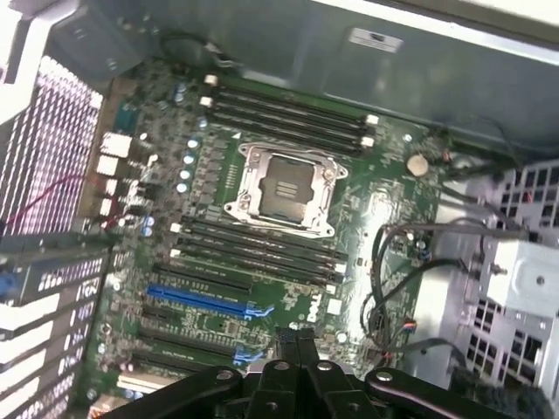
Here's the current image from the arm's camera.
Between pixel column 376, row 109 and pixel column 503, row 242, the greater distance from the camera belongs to pixel column 376, row 109.
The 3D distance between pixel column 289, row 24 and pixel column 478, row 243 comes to 27 centimetres.
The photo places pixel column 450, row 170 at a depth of 34 centimetres.
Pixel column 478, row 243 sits 34 centimetres from the camera.
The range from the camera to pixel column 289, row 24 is 22 centimetres.
